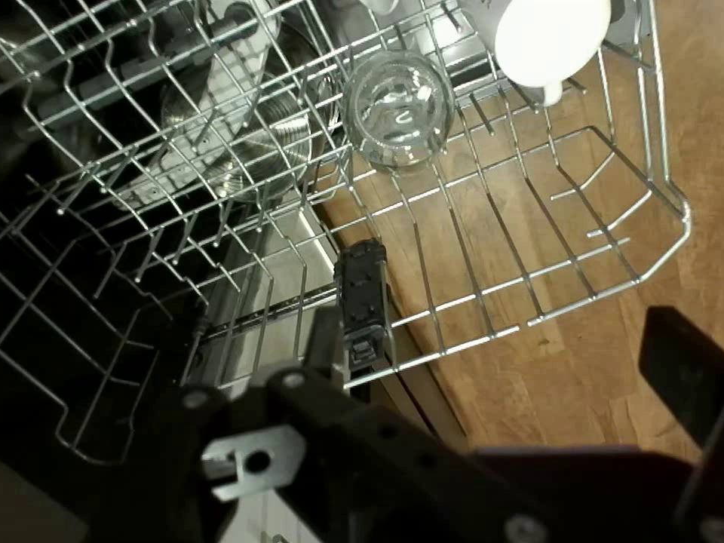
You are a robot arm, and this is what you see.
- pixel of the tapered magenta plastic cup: tapered magenta plastic cup not found
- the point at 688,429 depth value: 5.3in
